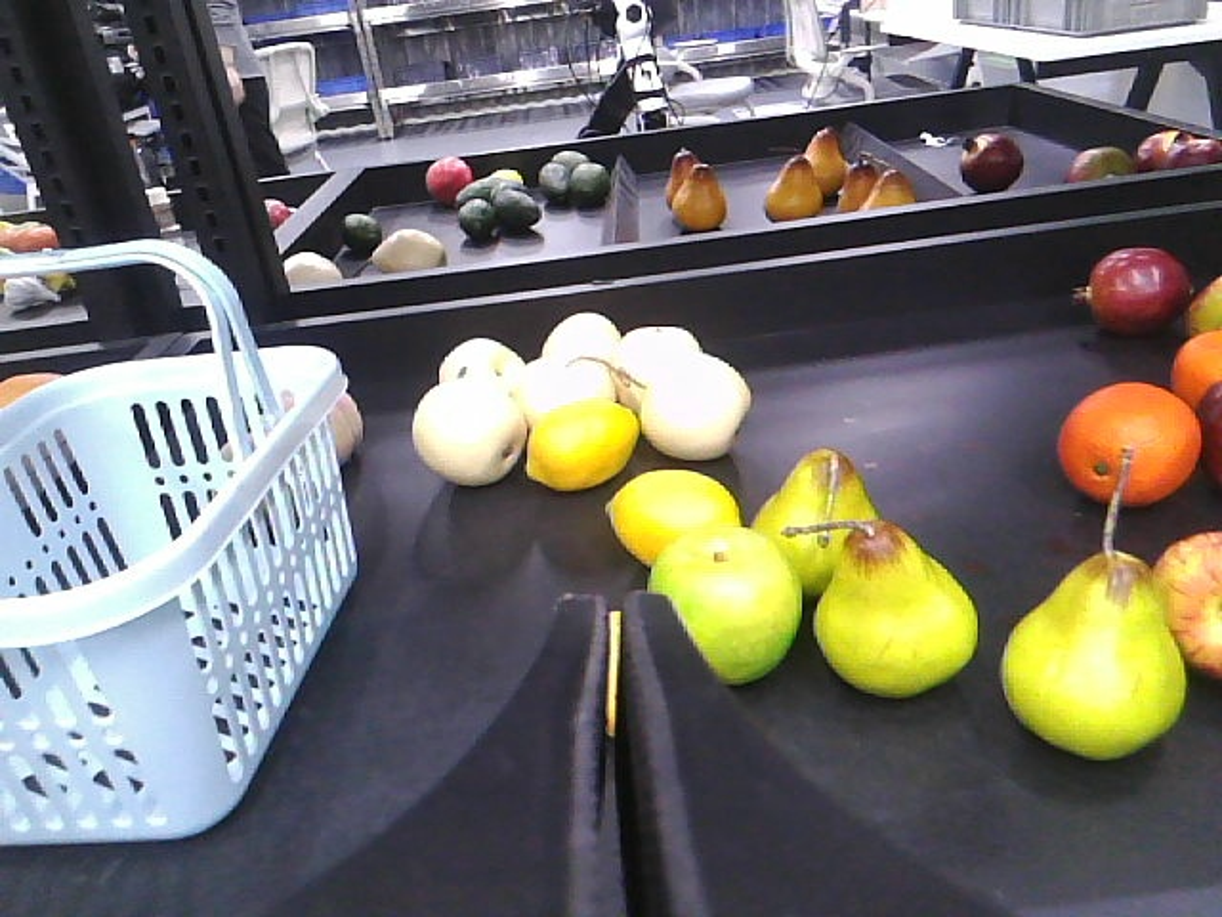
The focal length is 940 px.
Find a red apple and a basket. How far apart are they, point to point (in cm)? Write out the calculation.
Red apple: pixel (447, 176), depth ~ 158.0 cm
Basket: pixel (180, 562), depth ~ 38.5 cm
Difference in the image plane ~ 48.6 cm
Depth difference = 158.0 - 38.5 = 119.5 cm
Total distance = sqrt(difference in the image plane**2 + depth difference**2) = sqrt(48.6**2 + 119.5**2) = 129.0 cm
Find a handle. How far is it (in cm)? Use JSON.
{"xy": [222, 304], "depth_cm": 46.1}
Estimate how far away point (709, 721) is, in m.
0.086
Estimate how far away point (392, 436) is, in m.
0.834
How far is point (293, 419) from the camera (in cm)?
50.1
